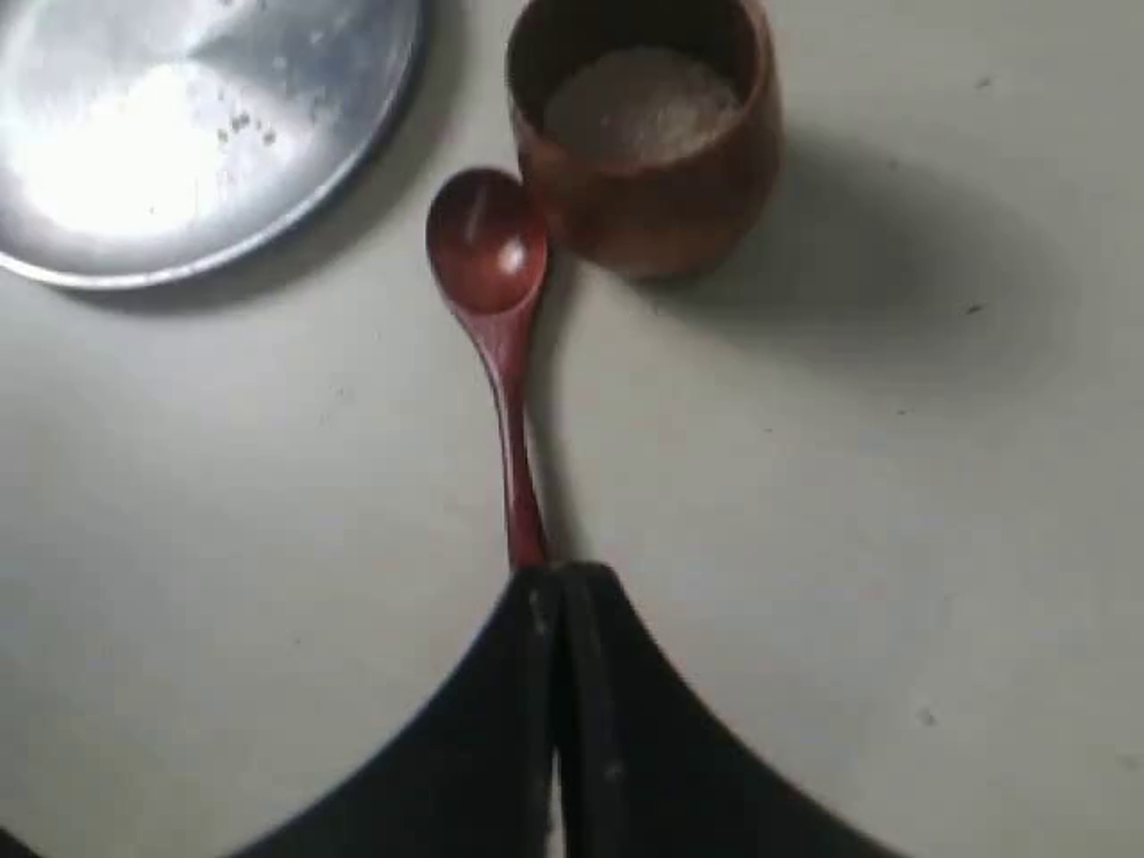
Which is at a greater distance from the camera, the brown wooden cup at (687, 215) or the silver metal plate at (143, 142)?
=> silver metal plate
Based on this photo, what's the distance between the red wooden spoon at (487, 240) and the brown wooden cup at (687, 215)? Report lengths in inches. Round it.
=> 3
